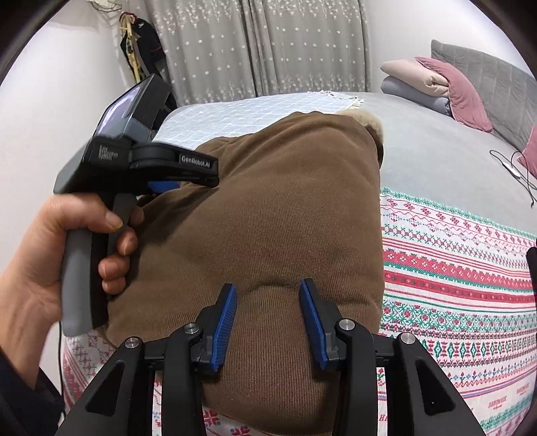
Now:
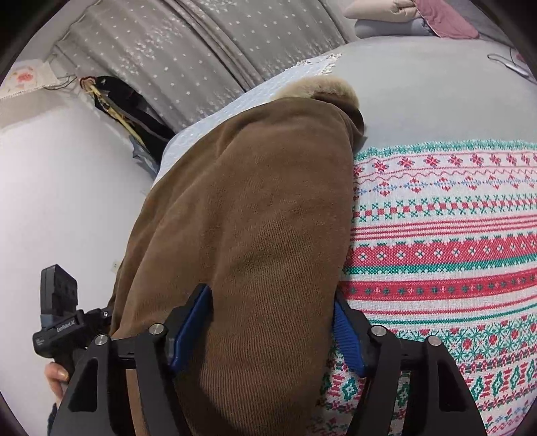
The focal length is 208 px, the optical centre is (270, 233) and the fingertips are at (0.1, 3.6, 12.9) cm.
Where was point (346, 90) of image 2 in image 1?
[382, 132]
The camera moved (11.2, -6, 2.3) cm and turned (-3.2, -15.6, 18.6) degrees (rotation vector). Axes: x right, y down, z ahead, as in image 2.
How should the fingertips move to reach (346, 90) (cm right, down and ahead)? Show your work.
In image 1: (382, 132)
Lens distortion: too large to triangulate
Depth by eye ≈ 21.5 cm
Right of the camera ≈ 10.1 cm
Down from the camera ≈ -19.1 cm
Offset = (right, down, depth) - fingertips = (10.1, -19.1, 21.5) - (0.1, 3.6, 12.9) = (10.0, -22.7, 8.6) cm
Between the fingers? no
